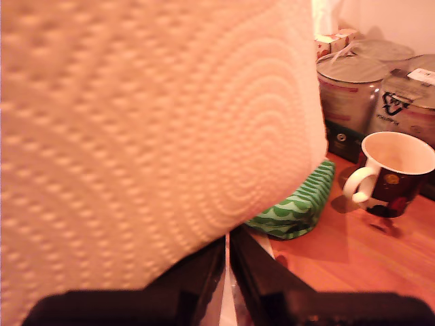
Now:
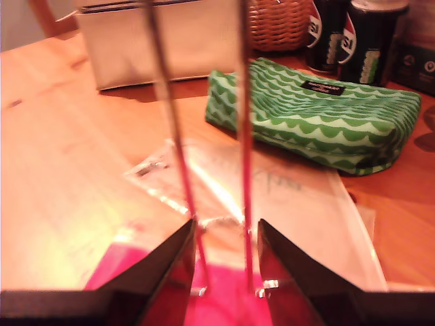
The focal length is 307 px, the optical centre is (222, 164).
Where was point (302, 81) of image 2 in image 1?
hidden
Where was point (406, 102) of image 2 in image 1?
[322, 173]
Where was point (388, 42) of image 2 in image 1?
hidden
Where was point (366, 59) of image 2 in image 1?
hidden
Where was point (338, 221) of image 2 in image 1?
hidden
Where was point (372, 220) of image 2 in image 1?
hidden
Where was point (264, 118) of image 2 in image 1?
hidden
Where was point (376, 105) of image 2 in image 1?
hidden
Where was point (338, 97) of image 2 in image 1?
hidden
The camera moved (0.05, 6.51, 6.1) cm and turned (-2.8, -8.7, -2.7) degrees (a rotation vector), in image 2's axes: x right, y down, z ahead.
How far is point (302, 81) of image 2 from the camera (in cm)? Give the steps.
In image 1: hidden, so can't triangulate
Depth by eye ≈ 40.6 cm
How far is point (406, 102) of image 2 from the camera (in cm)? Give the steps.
In image 1: (322, 173)
Lens distortion: small
Corrected for the turn = (322, 173) rotated by (2.8, 8.7, 2.7) degrees = (376, 164)
Parallax in y = 164 - 102 = 62 px
Pixels from centre = 164 - 164 = 0 px
Depth = (focal length * move down - pixels from centre * move ahead) / parallax = (307 * 6.51 - 0 * 6.1) / 62 = (1998.57 - 0) / 62 = 1998.57 / 62 = 32.2 cm
